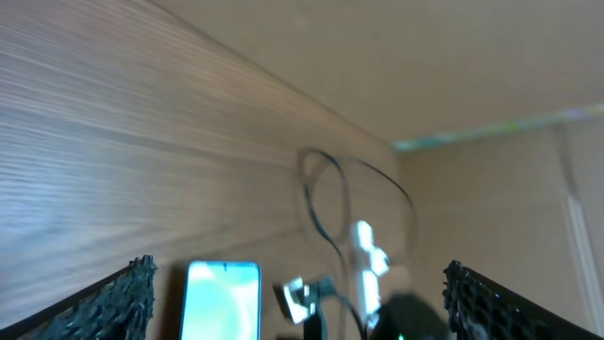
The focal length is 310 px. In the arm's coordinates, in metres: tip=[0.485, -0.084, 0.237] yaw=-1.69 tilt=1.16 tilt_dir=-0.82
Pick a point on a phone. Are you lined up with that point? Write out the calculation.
Phone: pixel (214, 325)
Spot straight below the gripper: (28, 272)
Gap right in the image: about 0.158 m
Gap up in the image: about -0.052 m
Image right, in the arm's axes = (cos(yaw), sin(yaw)) = (cos(-1.69), sin(-1.69)) = (-0.119, -0.993)
Image up, in the arm's axes = (-sin(yaw), cos(yaw)) = (0.993, -0.119)
Move = gap right * image right + gap up * image up = 0.158 * (-0.119, -0.993) + (-0.052) * (0.993, -0.119) = (-0.070, -0.151) m
New position = tip + move = (0.485, -0.084) + (-0.070, -0.151) = (0.415, -0.235) m
Distance to move = sqrt((-0.070)^2 + (-0.151)^2) = 0.166 m
Lined up (within 0.02 m)? 0.166 >= 0.02, so no
